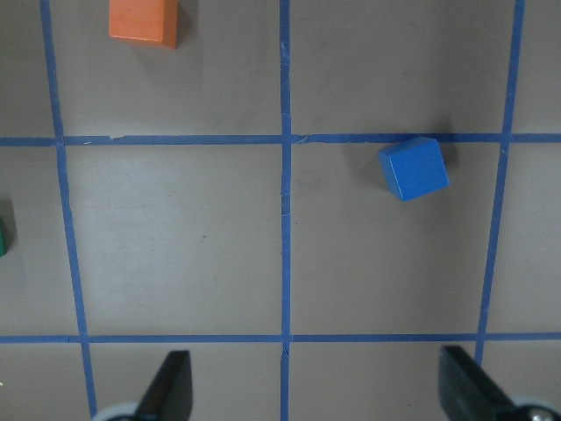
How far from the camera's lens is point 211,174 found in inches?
17.64

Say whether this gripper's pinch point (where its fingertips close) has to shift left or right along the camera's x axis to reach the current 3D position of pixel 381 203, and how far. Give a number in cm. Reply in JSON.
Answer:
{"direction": "right", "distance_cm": 9.7}

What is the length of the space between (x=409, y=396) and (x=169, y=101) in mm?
457

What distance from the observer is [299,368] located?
0.504 metres

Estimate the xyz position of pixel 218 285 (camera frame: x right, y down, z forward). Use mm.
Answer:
(-79, 92, 478)

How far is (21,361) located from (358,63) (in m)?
0.536

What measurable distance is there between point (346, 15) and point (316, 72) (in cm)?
6.2

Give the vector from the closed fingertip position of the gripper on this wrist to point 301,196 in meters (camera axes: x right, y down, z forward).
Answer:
(0.006, -0.073, 0.294)

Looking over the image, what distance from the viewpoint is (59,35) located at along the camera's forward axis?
0.415 metres

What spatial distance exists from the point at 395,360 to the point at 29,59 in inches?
21.13

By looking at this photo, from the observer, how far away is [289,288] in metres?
0.479

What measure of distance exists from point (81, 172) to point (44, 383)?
0.919ft

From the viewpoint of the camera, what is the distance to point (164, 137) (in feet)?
1.438

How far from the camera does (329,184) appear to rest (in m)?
0.451

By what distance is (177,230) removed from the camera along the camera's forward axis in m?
0.462

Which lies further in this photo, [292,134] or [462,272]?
[462,272]

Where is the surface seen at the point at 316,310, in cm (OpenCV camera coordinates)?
(3.6, 12.4, 48.6)

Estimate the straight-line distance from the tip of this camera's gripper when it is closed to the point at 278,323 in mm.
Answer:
340

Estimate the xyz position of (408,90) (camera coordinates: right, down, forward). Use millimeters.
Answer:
(129, -123, 428)

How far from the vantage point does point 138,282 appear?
1.566ft

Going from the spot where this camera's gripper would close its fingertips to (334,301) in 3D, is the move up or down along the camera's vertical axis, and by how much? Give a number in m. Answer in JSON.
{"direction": "down", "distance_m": 0.051}

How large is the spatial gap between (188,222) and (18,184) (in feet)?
0.631

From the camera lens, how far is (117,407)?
1.695ft

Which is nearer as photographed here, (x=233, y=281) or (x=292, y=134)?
(x=292, y=134)

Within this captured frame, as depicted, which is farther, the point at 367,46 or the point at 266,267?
the point at 266,267
